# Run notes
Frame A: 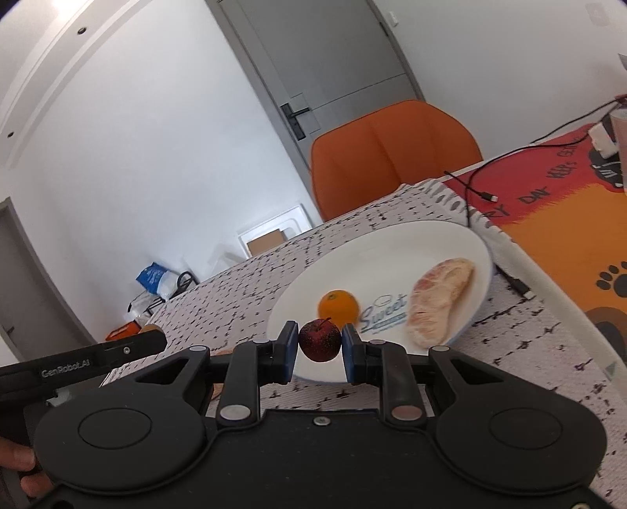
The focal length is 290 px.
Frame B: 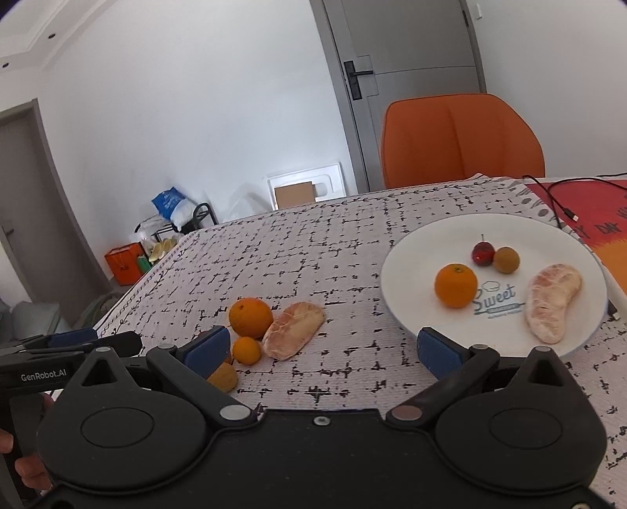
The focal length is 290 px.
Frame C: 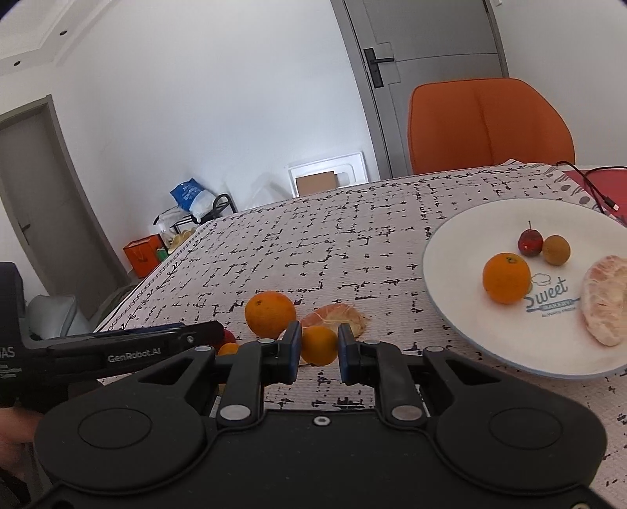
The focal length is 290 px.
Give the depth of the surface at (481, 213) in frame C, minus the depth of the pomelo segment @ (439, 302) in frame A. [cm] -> 3.7 centimetres
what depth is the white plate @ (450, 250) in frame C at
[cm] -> 22.3 centimetres
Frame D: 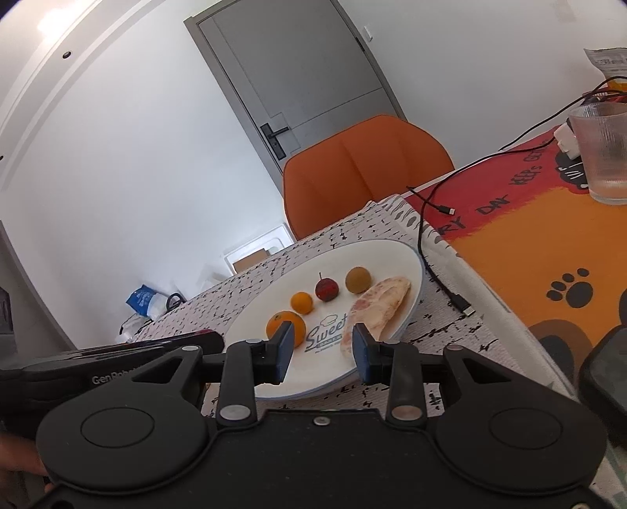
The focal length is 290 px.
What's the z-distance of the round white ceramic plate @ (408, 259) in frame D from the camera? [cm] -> 24.8 centimetres
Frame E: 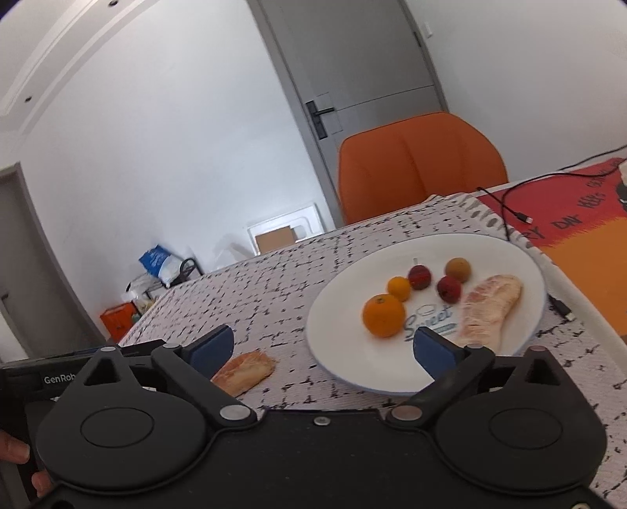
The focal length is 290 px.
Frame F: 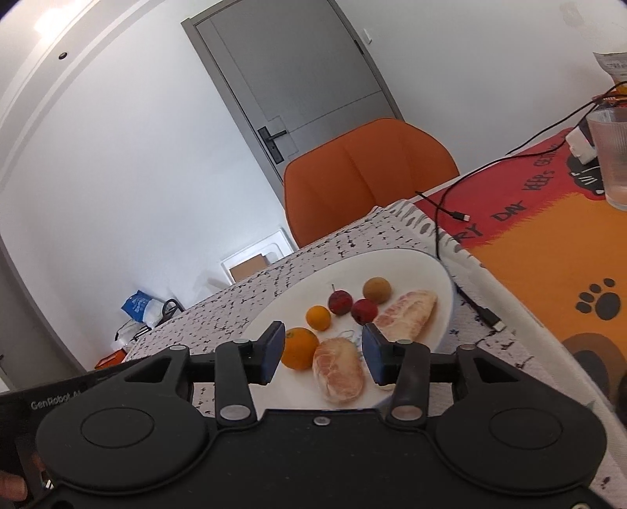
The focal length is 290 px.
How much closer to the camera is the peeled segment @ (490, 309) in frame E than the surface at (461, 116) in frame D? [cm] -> 77.4 centimetres
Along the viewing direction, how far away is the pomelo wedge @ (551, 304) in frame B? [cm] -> 17.5 centimetres
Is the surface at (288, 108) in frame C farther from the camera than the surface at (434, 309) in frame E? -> yes
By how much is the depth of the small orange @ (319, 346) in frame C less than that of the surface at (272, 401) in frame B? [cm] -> 7.8 centimetres
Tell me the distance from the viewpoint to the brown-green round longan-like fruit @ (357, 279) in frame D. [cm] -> 28.7 centimetres
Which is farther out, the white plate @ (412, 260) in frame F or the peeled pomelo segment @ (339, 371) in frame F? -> the white plate
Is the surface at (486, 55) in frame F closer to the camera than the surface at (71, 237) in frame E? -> yes
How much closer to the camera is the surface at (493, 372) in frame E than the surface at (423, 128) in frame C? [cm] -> 51.9 centimetres
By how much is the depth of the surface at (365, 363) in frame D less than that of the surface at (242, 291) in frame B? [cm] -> 24.1 centimetres
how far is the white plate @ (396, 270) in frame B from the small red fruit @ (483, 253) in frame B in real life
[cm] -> 9.4 centimetres
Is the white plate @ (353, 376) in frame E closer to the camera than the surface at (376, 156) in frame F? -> yes
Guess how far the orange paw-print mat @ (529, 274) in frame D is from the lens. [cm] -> 20.1 centimetres
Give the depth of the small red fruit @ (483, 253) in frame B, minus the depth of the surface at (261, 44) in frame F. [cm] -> -108.7 centimetres
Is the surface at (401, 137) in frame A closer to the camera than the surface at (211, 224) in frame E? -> yes
